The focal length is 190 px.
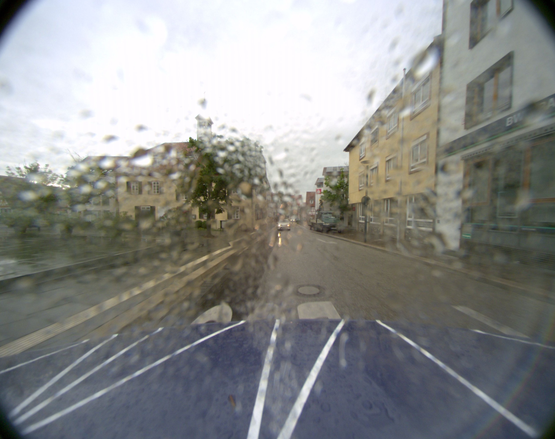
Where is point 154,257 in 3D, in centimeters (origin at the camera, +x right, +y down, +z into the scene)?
(-485, 140, 760)

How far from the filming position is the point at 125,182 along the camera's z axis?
2371 centimetres

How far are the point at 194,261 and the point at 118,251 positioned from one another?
6.90 meters

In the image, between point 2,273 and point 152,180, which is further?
point 152,180

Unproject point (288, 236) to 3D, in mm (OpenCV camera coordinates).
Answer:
(913, 1326, 17087)

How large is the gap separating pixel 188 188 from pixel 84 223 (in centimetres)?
713

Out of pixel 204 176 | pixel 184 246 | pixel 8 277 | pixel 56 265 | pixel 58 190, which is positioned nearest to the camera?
pixel 8 277

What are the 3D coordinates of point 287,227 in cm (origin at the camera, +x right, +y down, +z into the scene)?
(118, 78, 2644)

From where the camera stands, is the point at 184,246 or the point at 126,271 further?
the point at 184,246

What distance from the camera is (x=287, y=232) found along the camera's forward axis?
22496 millimetres

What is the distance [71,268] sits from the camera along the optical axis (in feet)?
17.2

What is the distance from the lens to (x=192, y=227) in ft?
71.6

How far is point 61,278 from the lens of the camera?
192 inches

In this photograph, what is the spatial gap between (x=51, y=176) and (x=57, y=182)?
68 centimetres

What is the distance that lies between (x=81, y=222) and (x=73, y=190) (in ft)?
65.0

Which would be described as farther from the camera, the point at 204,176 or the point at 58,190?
the point at 58,190

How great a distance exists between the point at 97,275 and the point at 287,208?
75062 mm

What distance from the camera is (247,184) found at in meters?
13.3

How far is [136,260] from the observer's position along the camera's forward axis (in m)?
6.98

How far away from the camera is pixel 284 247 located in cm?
1157

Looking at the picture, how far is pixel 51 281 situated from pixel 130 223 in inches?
320

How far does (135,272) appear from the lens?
19.3 ft

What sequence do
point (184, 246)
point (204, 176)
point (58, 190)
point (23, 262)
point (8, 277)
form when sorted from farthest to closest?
point (58, 190) > point (204, 176) > point (184, 246) > point (23, 262) > point (8, 277)
